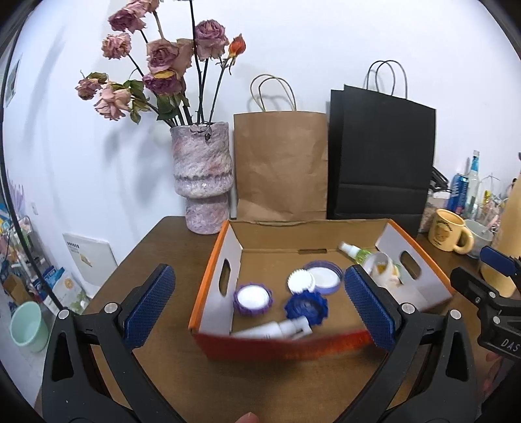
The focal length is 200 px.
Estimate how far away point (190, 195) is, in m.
0.382
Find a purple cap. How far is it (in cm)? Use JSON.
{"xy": [252, 299], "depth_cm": 24.5}
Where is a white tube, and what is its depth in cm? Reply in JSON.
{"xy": [276, 329], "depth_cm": 19.4}
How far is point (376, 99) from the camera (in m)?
0.307
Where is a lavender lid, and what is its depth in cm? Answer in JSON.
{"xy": [325, 276], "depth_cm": 29.9}
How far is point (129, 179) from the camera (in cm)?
51.7
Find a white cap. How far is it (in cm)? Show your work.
Location: (302, 280)
Edges: (286, 283), (315, 279)
Apparent span = √((315 - 286)² + (283 - 279)²) = 29 px
Physical span ≈ 4.4 cm
Distance from the camera = focal length × physical span / apparent span = 200 × 4.4 / 29 = 30.3 cm
